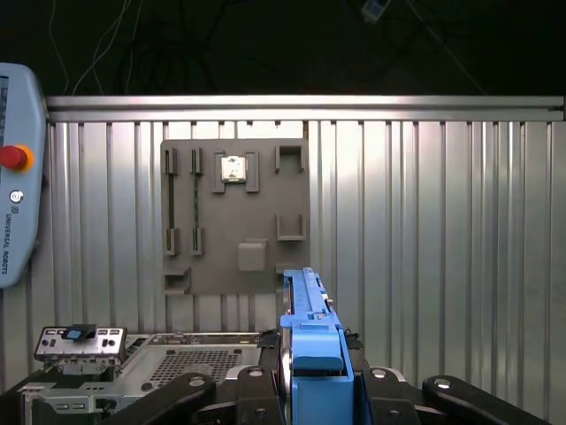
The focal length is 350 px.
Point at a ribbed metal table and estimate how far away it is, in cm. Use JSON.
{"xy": [441, 247], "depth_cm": 50.7}
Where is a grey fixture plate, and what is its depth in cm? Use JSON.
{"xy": [234, 217], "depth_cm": 48.7}
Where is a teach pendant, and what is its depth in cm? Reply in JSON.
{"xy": [13, 204], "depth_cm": 45.4}
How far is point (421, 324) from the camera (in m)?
0.51
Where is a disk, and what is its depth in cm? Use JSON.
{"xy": [309, 333], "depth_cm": 12.4}
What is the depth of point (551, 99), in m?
0.51
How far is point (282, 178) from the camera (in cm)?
49.0
